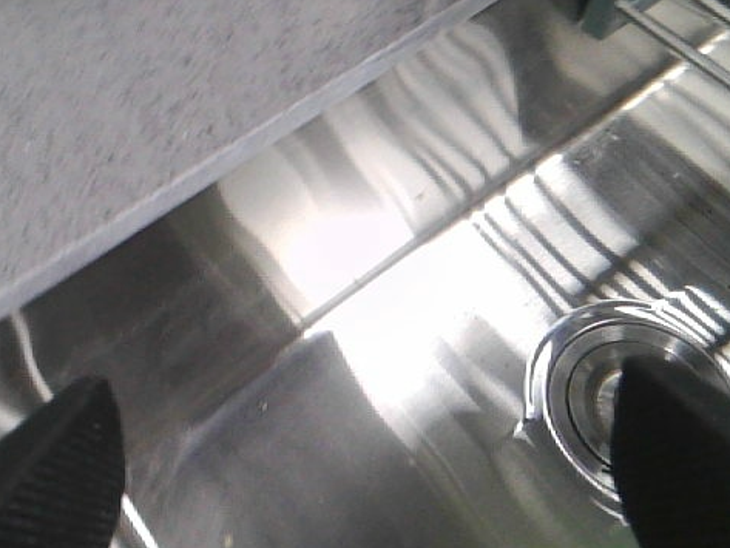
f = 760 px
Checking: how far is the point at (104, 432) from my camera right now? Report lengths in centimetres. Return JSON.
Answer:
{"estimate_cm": 10.9}
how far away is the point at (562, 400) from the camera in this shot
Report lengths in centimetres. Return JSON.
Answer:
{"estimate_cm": 50.9}
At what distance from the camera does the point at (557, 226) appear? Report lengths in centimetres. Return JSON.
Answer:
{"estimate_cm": 51.4}
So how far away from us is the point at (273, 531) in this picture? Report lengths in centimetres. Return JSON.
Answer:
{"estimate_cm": 40.8}
